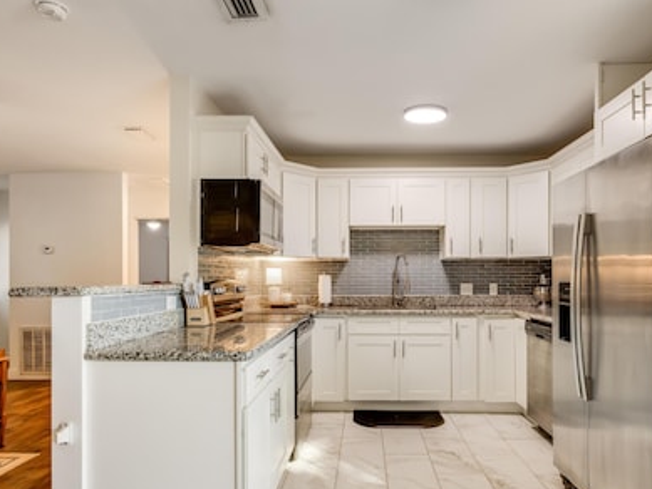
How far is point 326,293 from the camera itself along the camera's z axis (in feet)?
15.5

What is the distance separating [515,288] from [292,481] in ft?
10.1

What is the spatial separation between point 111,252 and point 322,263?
2884 mm

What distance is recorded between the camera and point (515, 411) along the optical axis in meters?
4.06

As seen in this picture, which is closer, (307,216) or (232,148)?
(232,148)

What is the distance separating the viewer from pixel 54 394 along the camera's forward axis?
1.81 metres

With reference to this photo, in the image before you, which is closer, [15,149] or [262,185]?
[262,185]

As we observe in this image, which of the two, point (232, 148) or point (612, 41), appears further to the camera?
point (232, 148)

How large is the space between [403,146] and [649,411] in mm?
3321

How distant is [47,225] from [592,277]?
615 centimetres

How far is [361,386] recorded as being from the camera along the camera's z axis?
4137 mm

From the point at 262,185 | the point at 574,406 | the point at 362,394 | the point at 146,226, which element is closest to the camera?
the point at 574,406

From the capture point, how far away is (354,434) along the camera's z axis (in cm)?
355

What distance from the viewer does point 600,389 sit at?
6.76 feet

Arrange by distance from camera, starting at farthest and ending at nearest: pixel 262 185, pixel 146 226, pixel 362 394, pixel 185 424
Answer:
1. pixel 146 226
2. pixel 362 394
3. pixel 262 185
4. pixel 185 424

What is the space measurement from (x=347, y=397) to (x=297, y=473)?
1390 mm

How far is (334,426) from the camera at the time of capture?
3777 millimetres

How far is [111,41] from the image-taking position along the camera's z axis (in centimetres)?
279

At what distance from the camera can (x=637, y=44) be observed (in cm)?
263

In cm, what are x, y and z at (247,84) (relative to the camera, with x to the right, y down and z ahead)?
(-51, -104, 327)

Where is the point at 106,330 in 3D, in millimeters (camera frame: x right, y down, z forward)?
(-888, 358, 1979)

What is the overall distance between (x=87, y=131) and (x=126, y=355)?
10.9 ft

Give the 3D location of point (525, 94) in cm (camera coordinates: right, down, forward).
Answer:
(140, -104, 335)
